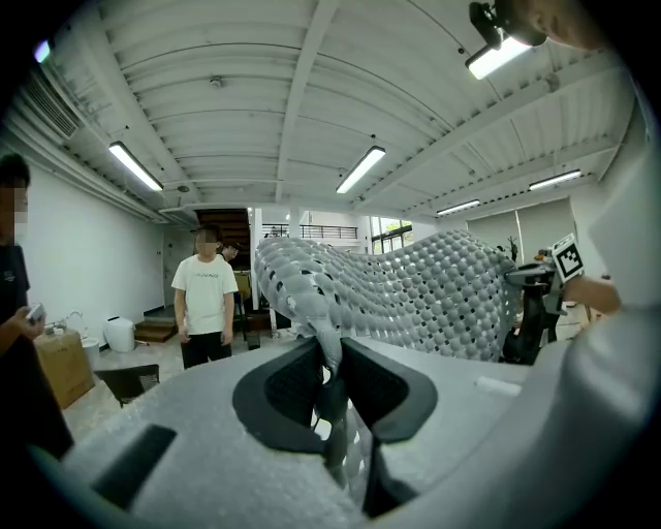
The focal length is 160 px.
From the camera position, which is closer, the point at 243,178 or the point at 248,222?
the point at 243,178

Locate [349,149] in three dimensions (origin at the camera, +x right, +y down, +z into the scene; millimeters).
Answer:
(273, -1564, 1897)

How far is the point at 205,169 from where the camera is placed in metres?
1.83

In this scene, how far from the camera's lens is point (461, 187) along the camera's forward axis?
9.032 feet

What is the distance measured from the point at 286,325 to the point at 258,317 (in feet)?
2.18

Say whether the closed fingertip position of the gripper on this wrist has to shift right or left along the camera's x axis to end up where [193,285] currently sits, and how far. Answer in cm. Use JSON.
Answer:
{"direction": "left", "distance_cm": 106.4}

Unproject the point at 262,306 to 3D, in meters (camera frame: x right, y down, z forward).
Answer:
(-1.481, 1.005, 3.200)

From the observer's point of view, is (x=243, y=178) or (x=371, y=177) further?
(x=371, y=177)

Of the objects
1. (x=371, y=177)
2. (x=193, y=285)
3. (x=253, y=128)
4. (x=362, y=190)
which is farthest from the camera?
(x=362, y=190)

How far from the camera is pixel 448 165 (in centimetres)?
208.6

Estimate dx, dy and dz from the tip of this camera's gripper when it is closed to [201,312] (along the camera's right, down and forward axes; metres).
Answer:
(-0.999, 0.348, 0.861)

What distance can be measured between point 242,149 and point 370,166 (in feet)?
5.66

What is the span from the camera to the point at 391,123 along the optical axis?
1.40m

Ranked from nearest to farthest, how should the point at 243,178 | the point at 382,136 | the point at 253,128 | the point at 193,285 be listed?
the point at 193,285 < the point at 253,128 < the point at 382,136 < the point at 243,178

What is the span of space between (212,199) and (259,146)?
1.68 meters

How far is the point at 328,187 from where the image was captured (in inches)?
117.64

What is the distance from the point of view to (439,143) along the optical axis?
5.086ft

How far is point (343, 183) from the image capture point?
2.27 meters

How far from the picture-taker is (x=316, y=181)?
2.73 meters

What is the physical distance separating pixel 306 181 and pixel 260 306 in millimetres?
2762

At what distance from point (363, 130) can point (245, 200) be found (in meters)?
2.46

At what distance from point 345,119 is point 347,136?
292 mm

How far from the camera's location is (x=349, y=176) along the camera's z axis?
208.6 cm

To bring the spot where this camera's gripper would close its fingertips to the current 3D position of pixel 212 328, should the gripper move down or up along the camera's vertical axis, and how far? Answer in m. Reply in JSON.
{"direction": "down", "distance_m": 0.479}

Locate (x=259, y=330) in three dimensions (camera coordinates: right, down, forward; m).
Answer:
(-1.393, 1.375, 2.780)

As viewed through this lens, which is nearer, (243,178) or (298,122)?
(298,122)

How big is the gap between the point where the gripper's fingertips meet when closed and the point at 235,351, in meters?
2.72
